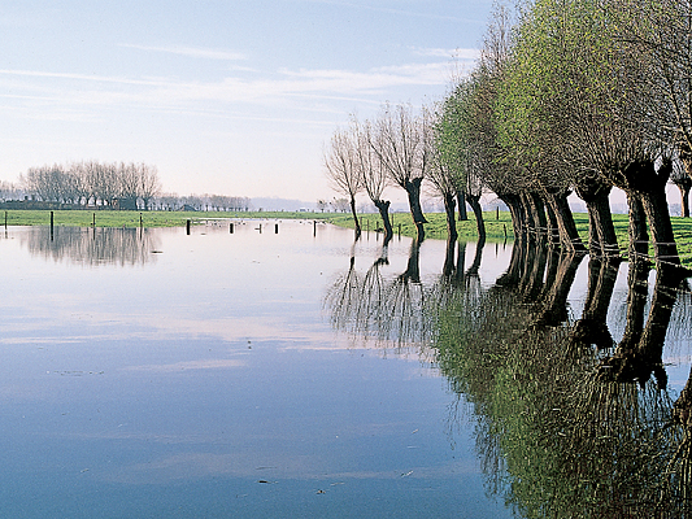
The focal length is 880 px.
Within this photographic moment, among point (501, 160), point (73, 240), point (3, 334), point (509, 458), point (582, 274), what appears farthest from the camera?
point (73, 240)

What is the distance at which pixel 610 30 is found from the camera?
2291cm

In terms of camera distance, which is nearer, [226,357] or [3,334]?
[226,357]

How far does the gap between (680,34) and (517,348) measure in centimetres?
1117

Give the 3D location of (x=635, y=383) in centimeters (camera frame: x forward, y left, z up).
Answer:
(982, -331, -142)

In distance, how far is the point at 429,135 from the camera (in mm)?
61796

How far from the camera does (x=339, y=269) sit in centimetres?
3066

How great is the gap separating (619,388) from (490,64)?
35473mm

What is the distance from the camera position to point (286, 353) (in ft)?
41.6

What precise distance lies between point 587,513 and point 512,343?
7438 mm

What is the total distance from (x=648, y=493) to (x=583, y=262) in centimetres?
2749

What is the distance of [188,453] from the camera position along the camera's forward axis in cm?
765

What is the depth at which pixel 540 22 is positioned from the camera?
28017mm

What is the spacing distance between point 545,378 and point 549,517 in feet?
15.1

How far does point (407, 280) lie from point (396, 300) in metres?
5.67

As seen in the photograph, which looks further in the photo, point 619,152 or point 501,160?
point 501,160

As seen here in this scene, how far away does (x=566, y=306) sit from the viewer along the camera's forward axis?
1829 cm

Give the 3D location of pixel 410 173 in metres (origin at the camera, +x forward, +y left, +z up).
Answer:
(65.55, -4.84, 6.41)

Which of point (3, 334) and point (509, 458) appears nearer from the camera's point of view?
point (509, 458)

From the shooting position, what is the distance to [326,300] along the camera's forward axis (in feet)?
65.5

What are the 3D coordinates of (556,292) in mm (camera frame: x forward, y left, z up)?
(21521, -5211, -823)

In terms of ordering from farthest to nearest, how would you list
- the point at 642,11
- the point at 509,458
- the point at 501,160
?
the point at 501,160 → the point at 642,11 → the point at 509,458

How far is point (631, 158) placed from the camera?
81.4ft
